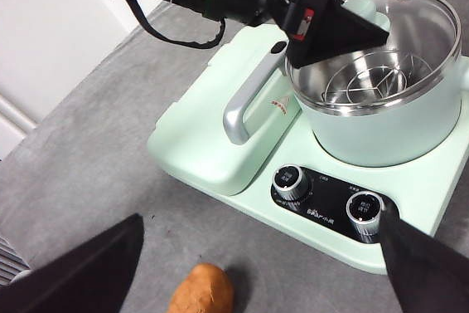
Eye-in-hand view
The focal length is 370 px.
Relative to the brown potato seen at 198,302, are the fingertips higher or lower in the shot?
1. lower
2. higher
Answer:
2
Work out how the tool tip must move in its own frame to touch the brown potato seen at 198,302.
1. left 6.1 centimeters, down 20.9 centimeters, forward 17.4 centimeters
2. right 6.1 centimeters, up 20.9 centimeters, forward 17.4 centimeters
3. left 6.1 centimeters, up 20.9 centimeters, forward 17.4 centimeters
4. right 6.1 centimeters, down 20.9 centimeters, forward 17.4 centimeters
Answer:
1
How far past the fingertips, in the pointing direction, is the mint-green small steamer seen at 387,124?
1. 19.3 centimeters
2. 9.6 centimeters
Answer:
1
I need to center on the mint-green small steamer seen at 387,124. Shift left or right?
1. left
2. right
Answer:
2
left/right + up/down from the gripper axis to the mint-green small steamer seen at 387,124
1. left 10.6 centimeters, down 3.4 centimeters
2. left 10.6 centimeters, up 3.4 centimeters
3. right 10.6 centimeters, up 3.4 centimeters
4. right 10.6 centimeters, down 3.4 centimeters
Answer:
4
